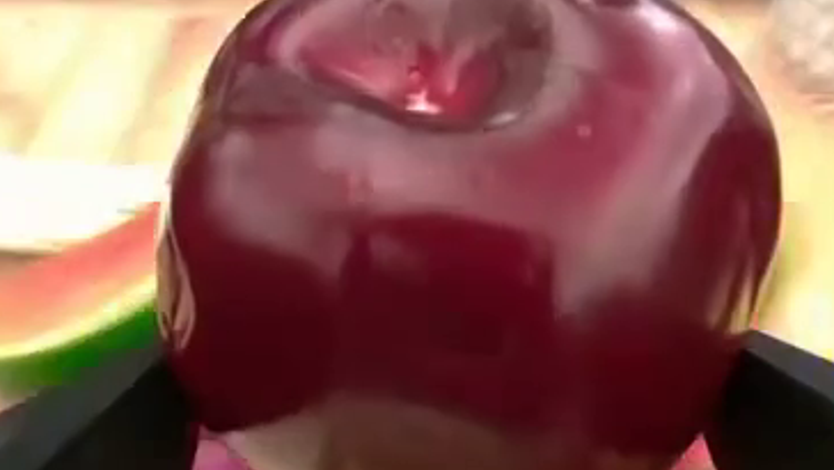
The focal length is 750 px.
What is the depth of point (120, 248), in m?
0.291
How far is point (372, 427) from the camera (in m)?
0.081
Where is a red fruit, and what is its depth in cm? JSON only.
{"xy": [470, 237], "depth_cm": 7.1}
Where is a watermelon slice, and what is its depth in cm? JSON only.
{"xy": [63, 312], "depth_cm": 27.4}
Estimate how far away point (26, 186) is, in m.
0.331
